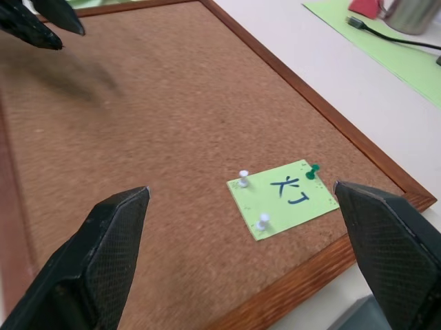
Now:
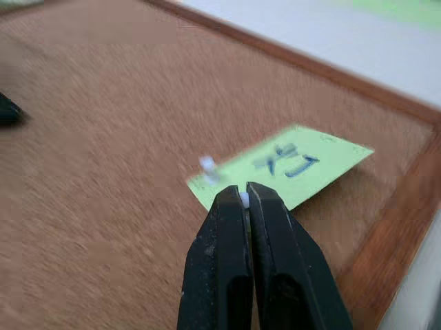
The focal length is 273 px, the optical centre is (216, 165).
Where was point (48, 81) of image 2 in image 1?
[147, 80]
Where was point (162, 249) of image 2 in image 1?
[204, 217]
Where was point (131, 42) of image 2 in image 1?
[209, 62]
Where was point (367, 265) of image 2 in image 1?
[319, 261]
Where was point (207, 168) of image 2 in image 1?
[242, 176]
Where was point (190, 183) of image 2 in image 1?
[229, 183]
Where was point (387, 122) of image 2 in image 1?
[372, 179]
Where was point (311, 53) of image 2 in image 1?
[341, 107]
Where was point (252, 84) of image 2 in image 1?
[288, 124]
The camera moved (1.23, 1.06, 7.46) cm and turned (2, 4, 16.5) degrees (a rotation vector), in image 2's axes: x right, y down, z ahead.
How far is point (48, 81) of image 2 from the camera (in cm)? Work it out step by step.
Match in image 1: (147, 80)
Lens distortion: small
Corrected for the turn = (147, 80) rotated by (-2, -4, -16.5) degrees = (107, 114)
Shift in x = 107 - 48 = 59 px
Pixels from centre = 107 - 216 = -109 px
Depth = (focal length · move right - pixels from centre · move ahead) / shift = (273 · 1.23 - (-109) · 7.46) / 59 = (335.79 - (-813.14)) / 59 = 1148.93 / 59 = 19.5 cm
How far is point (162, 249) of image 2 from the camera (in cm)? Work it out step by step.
Match in image 1: (204, 217)
Lens distortion: small
Corrected for the turn = (204, 217) rotated by (-2, -4, -16.5) degrees = (202, 231)
Shift in x = 202 - 162 = 40 px
Pixels from centre = 202 - 216 = -14 px
Depth = (focal length · move right - pixels from centre · move ahead) / shift = (273 · 1.23 - (-14) · 7.46) / 40 = (335.79 - (-104.44)) / 40 = 440.23 / 40 = 11.0 cm
